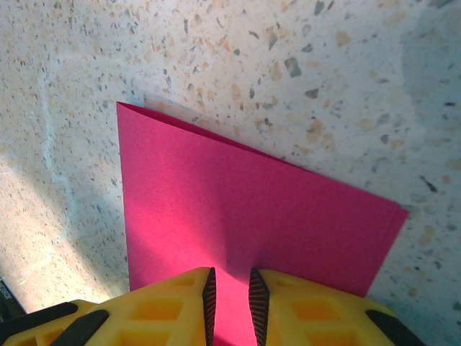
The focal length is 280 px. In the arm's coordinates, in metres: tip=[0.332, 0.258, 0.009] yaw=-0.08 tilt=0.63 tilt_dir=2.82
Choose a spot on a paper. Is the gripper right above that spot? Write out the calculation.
Paper: at (210, 201)
Going straight down, the gripper lands at: (239, 276)
Gap right in the picture ≈ -0.010 m
Gap up in the picture ≈ 0.025 m
Picture right, in the arm's axes = (cos(yaw), sin(yaw)) = (cos(-0.08), sin(-0.08)) = (0.997, -0.080)
Picture up, in the arm's axes = (-sin(yaw), cos(yaw)) = (0.080, 0.997)
Move = gap right · picture right + gap up · picture up = -0.010 · (0.997, -0.080) + 0.025 · (0.080, 0.997) = (-0.008, 0.026) m
New position = tip + move = (0.332, 0.258) + (-0.008, 0.026) = (0.324, 0.284) m
Length of the move = √((-0.008)² + 0.026²) = 0.027 m
Lined up (within 0.02 m)? 0.027 ≥ 0.02, so no
